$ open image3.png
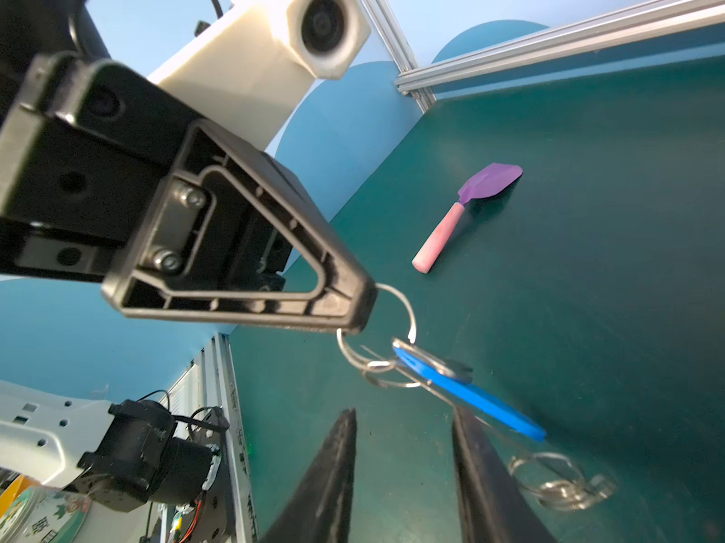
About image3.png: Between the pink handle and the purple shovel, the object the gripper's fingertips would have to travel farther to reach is the purple shovel.
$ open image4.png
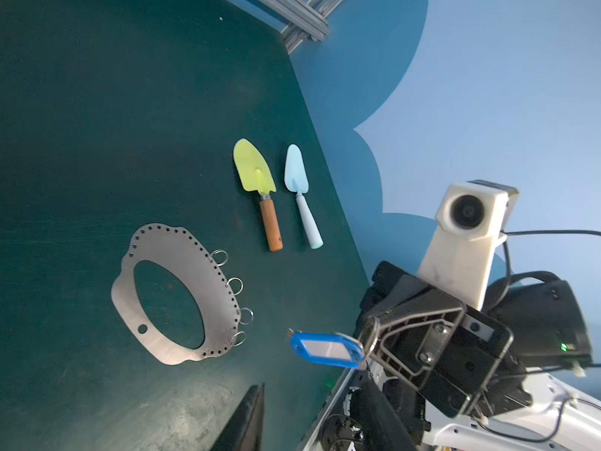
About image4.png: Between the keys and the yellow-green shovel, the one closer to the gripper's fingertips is the keys.
